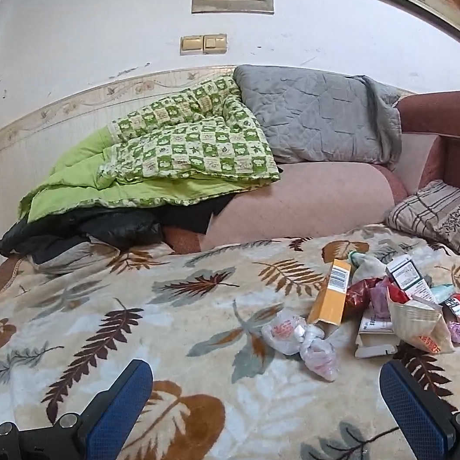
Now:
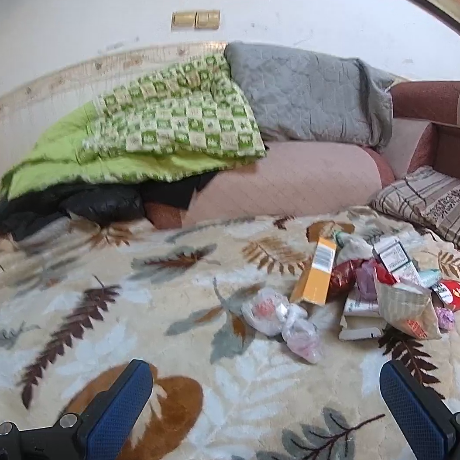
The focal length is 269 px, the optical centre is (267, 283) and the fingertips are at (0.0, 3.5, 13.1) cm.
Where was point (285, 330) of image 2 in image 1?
[303, 349]
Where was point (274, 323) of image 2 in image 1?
[292, 343]
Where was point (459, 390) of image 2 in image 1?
out of view
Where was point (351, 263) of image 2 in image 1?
[365, 282]
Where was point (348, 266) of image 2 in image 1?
[362, 285]
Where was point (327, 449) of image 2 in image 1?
out of view
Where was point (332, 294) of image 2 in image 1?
[347, 314]
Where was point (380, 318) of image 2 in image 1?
[393, 335]
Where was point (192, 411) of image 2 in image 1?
[215, 427]
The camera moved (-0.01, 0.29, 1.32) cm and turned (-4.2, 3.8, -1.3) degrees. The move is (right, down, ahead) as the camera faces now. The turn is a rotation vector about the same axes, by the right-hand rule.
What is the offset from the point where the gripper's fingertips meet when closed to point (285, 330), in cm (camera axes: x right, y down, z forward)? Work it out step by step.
In image 1: (303, 349)
Lens distortion: small
With the camera's turn undone = (303, 349) rotated by (4.2, -3.8, 1.3) degrees = (283, 329)
Shift in x = 283 - 285 = -2 px, too small to triangulate
Depth ≈ 26.4 cm
Right of the camera = (x - centre x) · depth / focal length = (285 - 267) · 26.4 / 269 = 1.8 cm
Down from the camera = (y - centre y) · depth / focal length = (330 - 283) · 26.4 / 269 = 4.6 cm
Offset = (right, down, depth) - fingertips = (1.8, 4.6, 26.4) - (0.0, 3.5, 13.1) = (1.8, 1.1, 13.3) cm
Would the fingertips close on that exact spot? no
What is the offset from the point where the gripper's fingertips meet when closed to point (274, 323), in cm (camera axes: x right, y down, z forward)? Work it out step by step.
In image 1: (292, 343)
Lens distortion: small
With the camera's turn undone = (292, 343) rotated by (4.2, -3.8, 1.3) degrees = (273, 323)
Shift in x = 273 - 274 = -1 px, too small to triangulate
Depth ≈ 26.4 cm
Right of the camera = (x - centre x) · depth / focal length = (274 - 267) · 26.4 / 269 = 0.7 cm
Down from the camera = (y - centre y) · depth / focal length = (323 - 283) · 26.4 / 269 = 3.9 cm
Offset = (right, down, depth) - fingertips = (0.7, 3.9, 26.4) - (0.0, 3.5, 13.1) = (0.7, 0.4, 13.3) cm
Would the fingertips close on that exact spot? no
